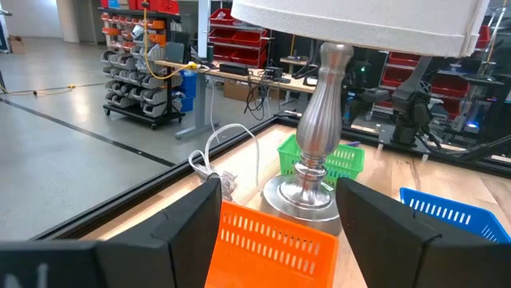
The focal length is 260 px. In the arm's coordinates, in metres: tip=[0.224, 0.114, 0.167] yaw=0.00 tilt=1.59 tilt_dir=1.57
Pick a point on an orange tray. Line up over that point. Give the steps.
Orange tray: at (272, 253)
Spot straight below the gripper: below the image
Error right in the image ≈ 0.023 m
Error up in the image ≈ 0.143 m
Image right, in the arm's axes = (cos(yaw), sin(yaw)) = (cos(0.00), sin(0.00)) = (1.000, 0.000)
Image up, in the arm's axes = (-sin(yaw), cos(yaw)) = (0.000, 1.000)
Move = error right * image right + error up * image up = 0.023 * (1.000, 0.000) + 0.143 * (0.000, 1.000) = (0.023, 0.143) m
Target = tip + move = (0.224, 0.114) + (0.023, 0.143) = (0.247, 0.257) m
Distance to move = sqrt(0.023^2 + 0.143^2) = 0.145 m
Lined up already (within 0.02 m)? 0.145 >= 0.02, so no
